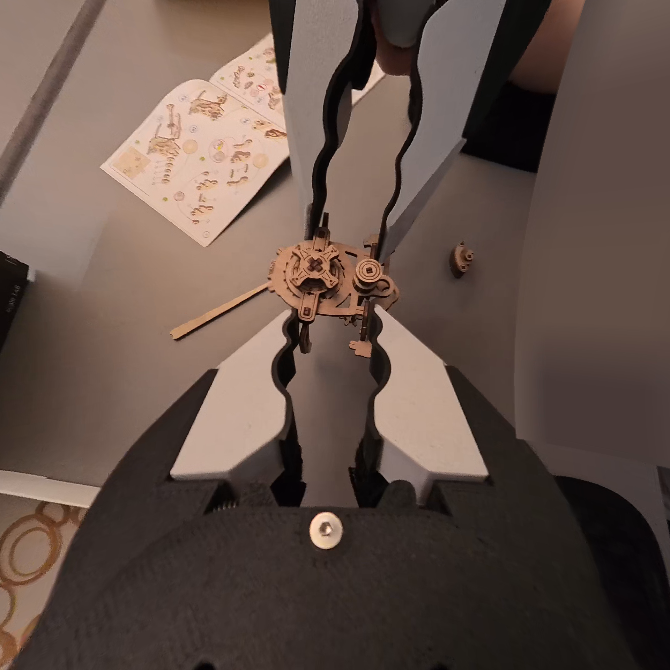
Depth of the spot at column 355, row 422 minus depth of the spot at column 402, row 34 in inches? Digits only.
Answer: 3.6
closer to camera: the spot at column 106, row 278 or the spot at column 102, row 74?
Answer: spot at column 106, row 278
From this vantage point, how far off is the spot at column 177, row 77 in inches? Digits only.
Answer: 12.2
What's the depth of the spot at column 496, row 268 in this frame in inches? Digits only.
Answer: 10.2
Estimate the camera's range to the spot at column 87, row 62. (in inches) Digits only.
Answer: 12.2
